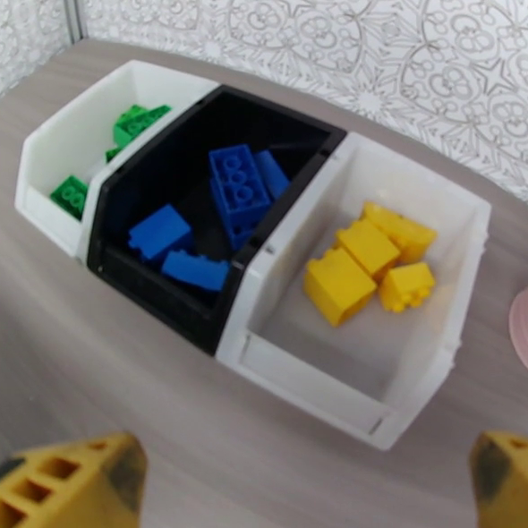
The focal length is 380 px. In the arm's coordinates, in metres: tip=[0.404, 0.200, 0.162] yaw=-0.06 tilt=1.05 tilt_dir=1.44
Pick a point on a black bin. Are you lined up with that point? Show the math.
Black bin: at (150, 277)
Where the gripper would land if it went straight down: (289, 476)
Error right in the image ≈ -0.094 m
Error up in the image ≈ 0.111 m
Image right, in the arm's axes = (cos(yaw), sin(yaw)) = (cos(-0.06), sin(-0.06)) = (0.998, -0.060)
Image up, in the arm's axes = (-sin(yaw), cos(yaw)) = (0.060, 0.998)
Move = error right × image right + error up × image up = -0.094 × (0.998, -0.060) + 0.111 × (0.060, 0.998) = (-0.087, 0.116) m
New position = tip + move = (0.404, 0.200) + (-0.087, 0.116) = (0.317, 0.316) m
Length of the move = √((-0.087)² + 0.116²) = 0.145 m
Lined up (within 0.02 m)? 0.145 ≥ 0.02, so no
